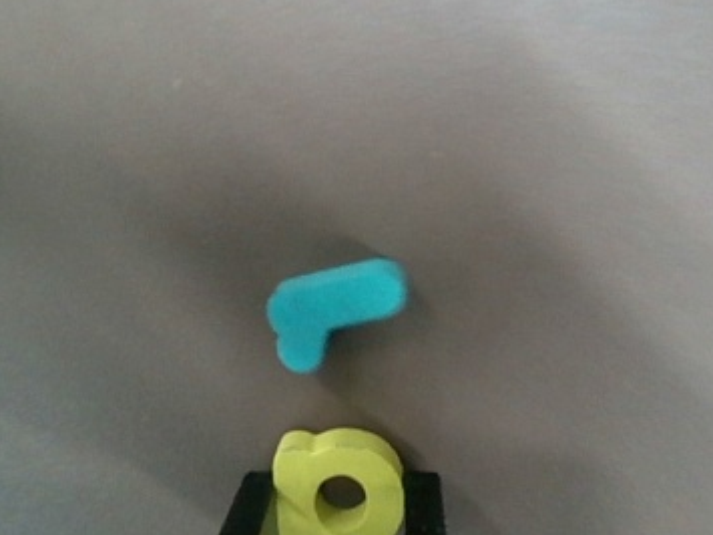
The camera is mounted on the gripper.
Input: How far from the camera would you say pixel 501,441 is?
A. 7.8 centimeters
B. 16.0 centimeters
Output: B
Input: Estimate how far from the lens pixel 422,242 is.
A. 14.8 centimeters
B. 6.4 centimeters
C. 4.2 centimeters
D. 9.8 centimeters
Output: A
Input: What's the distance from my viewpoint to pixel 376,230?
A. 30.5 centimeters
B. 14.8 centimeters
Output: B
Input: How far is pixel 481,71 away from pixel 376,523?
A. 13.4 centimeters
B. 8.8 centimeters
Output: B
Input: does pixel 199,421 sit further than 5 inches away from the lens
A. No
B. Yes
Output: B
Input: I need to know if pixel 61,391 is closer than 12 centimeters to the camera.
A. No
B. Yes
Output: A
